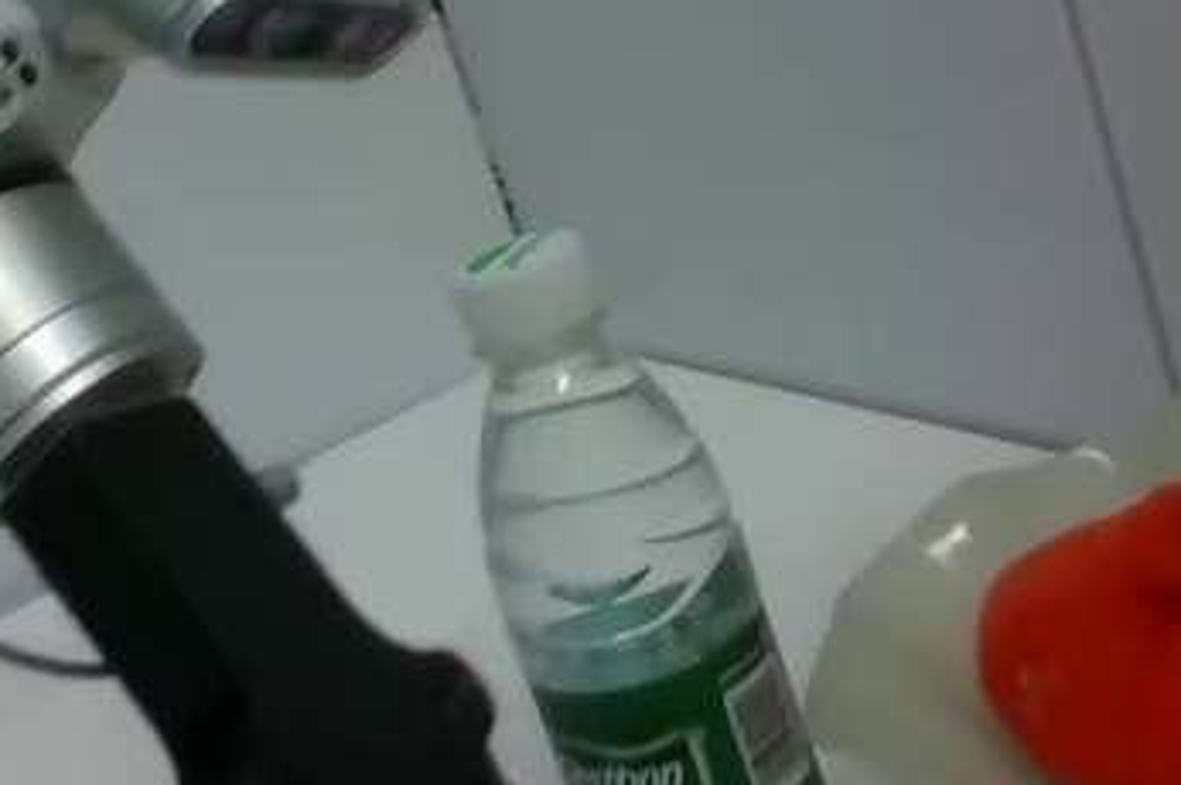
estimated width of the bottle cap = 3 cm
